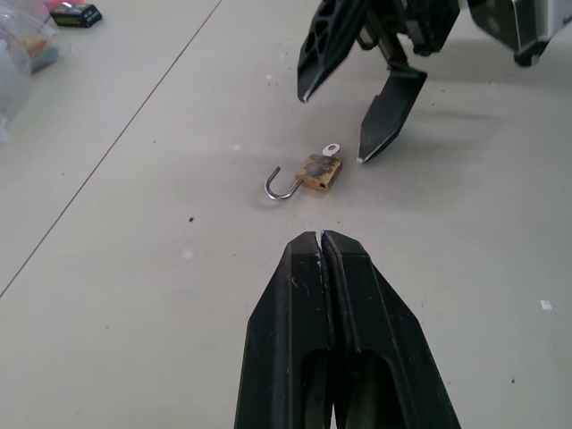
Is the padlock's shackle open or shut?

The shackle is open.

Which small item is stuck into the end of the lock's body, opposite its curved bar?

A key

Tell me how far it is between the brass padlock at (321, 172) and the small silvery key at (331, 148). I need it in m. Round it.

0.03 m.

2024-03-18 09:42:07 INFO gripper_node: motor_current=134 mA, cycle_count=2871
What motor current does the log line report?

134 mA

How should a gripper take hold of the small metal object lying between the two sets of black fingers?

Grip it firmly by the two opposite sides of its solid body, keeping clear of the key and the curved bar.

